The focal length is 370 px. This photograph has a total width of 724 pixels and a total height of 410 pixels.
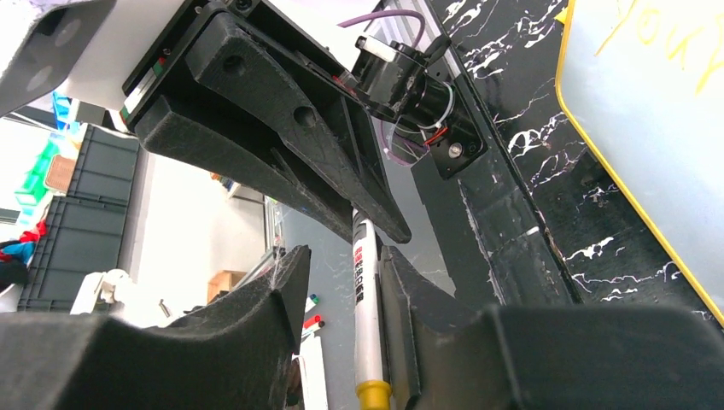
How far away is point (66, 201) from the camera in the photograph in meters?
2.01

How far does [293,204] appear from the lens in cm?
17.0

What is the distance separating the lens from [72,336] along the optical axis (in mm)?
33

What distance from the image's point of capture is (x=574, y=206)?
1.113 ft

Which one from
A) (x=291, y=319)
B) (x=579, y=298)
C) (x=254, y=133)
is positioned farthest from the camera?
(x=579, y=298)

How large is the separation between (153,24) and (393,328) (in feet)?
0.43

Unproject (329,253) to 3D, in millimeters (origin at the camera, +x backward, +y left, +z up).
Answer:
(-657, 59, -79)

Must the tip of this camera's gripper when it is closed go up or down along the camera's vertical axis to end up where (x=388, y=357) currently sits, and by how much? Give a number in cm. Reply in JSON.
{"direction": "down", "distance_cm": 2.8}

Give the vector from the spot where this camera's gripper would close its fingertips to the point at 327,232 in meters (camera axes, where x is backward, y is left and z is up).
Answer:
(-0.525, 0.056, -0.026)

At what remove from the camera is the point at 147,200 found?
7.491 feet

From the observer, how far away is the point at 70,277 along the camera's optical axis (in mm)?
1856

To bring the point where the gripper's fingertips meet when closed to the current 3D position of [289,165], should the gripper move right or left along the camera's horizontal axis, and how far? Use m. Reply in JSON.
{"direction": "left", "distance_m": 0.025}

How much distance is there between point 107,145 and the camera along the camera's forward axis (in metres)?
2.31

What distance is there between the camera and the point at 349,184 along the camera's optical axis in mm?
164

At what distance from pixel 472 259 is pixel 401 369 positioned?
351 millimetres

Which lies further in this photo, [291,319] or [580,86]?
[580,86]

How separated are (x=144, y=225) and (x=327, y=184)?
94.29 inches

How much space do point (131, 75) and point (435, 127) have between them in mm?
388

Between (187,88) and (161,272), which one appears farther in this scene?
(161,272)

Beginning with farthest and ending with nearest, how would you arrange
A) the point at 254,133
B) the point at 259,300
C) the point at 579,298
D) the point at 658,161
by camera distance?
the point at 579,298, the point at 658,161, the point at 254,133, the point at 259,300

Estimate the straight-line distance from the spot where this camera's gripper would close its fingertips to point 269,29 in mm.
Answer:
101

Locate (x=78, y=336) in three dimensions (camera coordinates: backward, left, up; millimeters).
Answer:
(-33, 25, -11)

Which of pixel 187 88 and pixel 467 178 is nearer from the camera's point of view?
pixel 187 88

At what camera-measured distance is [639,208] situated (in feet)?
0.91

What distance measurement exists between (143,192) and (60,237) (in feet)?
1.65

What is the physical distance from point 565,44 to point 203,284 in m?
2.29

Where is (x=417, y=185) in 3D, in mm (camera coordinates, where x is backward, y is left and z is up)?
(-510, -76, 32)
